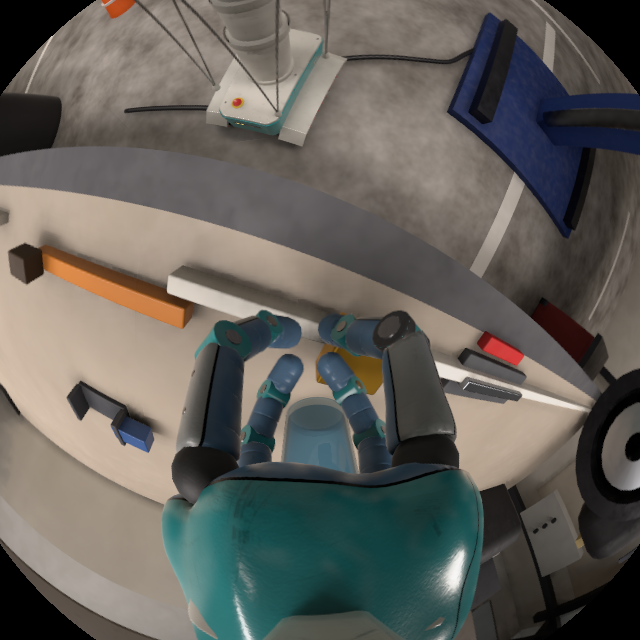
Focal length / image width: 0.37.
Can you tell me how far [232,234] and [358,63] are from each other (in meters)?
1.231

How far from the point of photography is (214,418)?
46 millimetres

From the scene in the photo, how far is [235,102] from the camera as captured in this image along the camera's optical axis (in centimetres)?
52.9

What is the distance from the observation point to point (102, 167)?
0.094m

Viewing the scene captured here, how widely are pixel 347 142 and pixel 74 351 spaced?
112.6cm

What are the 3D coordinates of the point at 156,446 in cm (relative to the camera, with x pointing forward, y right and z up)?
(26.9, -25.7, -19.9)

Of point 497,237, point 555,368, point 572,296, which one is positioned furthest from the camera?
point 572,296

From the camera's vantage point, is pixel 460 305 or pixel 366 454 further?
pixel 460 305

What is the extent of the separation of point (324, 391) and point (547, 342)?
29.2 cm

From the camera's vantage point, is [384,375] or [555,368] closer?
[384,375]

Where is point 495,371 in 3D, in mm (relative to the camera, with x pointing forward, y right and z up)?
(197, 185, -54)

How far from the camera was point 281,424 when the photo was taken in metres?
0.231

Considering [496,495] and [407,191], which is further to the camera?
[407,191]

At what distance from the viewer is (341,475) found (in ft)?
0.107

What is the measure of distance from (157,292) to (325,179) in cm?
98.7

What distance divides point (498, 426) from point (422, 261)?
0.350 m

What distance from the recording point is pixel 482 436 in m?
0.298

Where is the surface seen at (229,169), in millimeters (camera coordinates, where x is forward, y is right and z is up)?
(114, -54, 90)

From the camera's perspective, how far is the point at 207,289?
13.1cm

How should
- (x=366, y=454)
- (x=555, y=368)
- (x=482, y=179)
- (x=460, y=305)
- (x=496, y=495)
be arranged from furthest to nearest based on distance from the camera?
(x=482, y=179) > (x=496, y=495) > (x=555, y=368) > (x=460, y=305) > (x=366, y=454)

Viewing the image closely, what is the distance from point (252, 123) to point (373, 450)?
939 mm

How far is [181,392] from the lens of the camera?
0.204 meters

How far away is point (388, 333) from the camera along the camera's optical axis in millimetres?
71
